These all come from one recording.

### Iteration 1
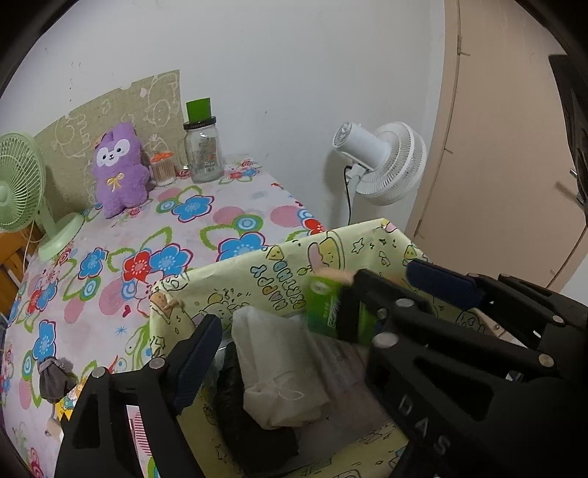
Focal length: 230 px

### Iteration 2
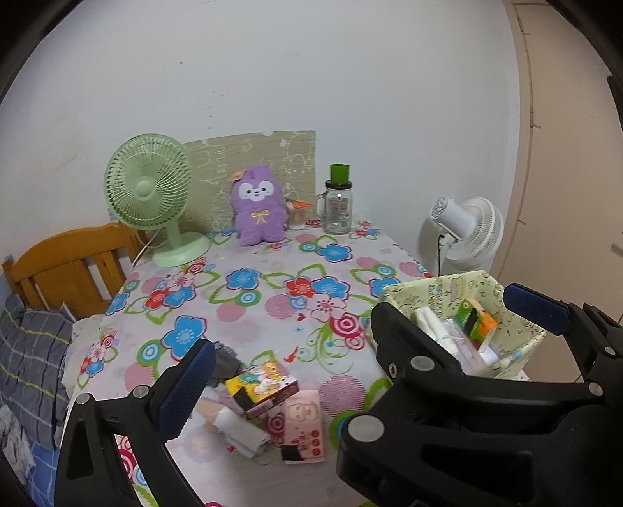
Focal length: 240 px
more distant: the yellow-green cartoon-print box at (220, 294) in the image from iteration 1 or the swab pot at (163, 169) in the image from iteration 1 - The swab pot
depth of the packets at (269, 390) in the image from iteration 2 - 24.2 centimeters
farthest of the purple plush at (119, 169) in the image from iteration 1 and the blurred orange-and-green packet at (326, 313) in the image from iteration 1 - The purple plush
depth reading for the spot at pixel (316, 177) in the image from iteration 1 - 77.7 centimeters
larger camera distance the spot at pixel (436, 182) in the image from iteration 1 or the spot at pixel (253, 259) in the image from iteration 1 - The spot at pixel (436, 182) in the image from iteration 1
